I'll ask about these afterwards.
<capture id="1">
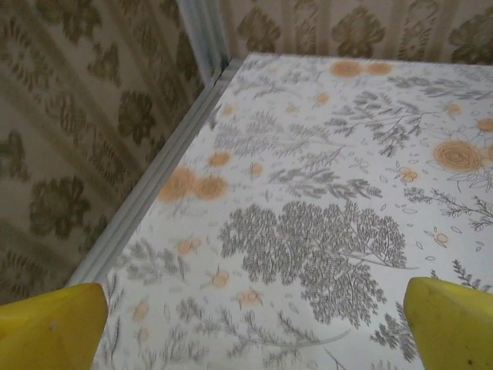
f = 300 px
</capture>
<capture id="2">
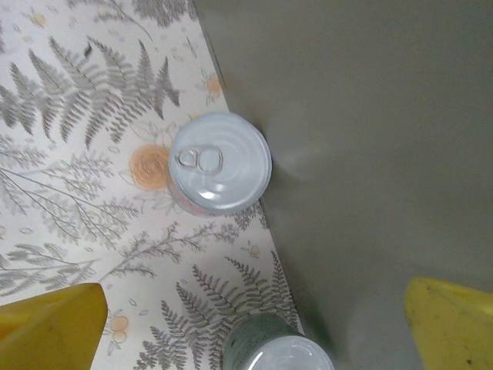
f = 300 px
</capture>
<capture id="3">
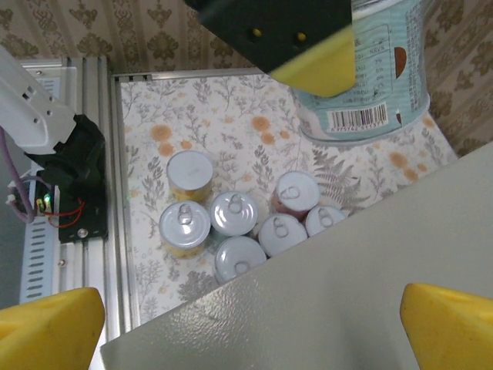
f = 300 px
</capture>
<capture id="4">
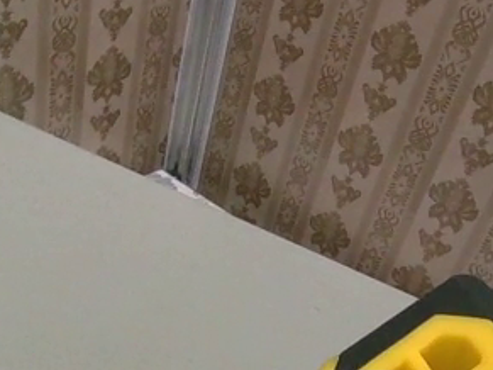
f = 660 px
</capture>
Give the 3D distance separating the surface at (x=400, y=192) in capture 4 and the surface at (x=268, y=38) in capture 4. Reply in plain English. It's about 265 mm.
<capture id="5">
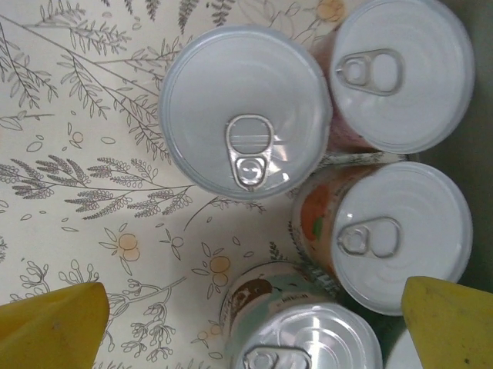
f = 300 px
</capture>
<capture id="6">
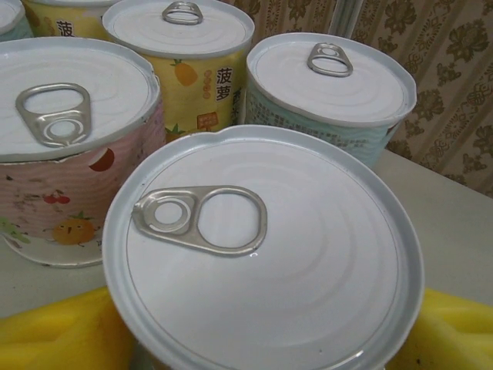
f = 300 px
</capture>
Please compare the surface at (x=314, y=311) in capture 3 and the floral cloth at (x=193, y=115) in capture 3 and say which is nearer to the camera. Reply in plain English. The surface at (x=314, y=311) in capture 3.
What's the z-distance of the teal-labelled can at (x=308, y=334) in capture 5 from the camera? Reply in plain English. 138 mm from the camera.
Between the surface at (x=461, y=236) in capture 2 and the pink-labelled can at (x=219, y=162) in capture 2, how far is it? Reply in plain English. Somewhere around 152 mm.
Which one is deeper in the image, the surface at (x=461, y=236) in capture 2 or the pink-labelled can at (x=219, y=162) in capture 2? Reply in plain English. That would be the pink-labelled can at (x=219, y=162) in capture 2.
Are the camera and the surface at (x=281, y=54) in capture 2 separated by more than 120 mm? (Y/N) Y
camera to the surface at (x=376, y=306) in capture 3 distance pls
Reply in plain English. 135 mm or so.
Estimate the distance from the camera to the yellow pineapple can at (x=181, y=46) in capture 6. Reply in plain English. About 137 mm from the camera.
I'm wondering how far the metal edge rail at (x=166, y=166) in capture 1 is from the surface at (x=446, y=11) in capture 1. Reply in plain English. Somewhere around 375 mm.
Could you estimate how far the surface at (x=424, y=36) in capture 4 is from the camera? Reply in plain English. I'd estimate 755 mm.
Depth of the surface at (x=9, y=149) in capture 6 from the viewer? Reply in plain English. Somewhere near 81 mm.
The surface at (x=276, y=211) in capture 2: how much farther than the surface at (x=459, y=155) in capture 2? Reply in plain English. About 156 mm further away.
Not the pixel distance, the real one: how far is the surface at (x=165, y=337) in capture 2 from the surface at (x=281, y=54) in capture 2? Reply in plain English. Close to 228 mm.
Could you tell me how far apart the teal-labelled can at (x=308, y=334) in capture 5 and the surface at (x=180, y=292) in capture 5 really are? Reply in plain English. Around 86 mm, point to point.
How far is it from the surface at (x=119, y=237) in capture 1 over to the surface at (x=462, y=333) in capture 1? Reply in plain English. My estimate is 306 mm.
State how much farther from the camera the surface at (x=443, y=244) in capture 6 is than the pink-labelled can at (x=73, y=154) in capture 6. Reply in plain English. by 67 mm
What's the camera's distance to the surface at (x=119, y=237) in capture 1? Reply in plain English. I'd estimate 311 mm.
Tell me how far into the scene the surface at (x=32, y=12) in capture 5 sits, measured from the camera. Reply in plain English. Close to 163 mm.
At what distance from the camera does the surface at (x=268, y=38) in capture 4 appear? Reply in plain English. Looks like 894 mm.
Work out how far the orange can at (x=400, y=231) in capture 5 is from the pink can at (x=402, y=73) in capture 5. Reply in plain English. Straight line: 75 mm.
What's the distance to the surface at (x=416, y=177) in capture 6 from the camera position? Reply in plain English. Roughly 185 mm from the viewpoint.
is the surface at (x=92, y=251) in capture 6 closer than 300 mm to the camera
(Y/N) Y
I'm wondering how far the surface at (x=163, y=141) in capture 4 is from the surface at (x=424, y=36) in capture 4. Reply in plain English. Just about 424 mm.
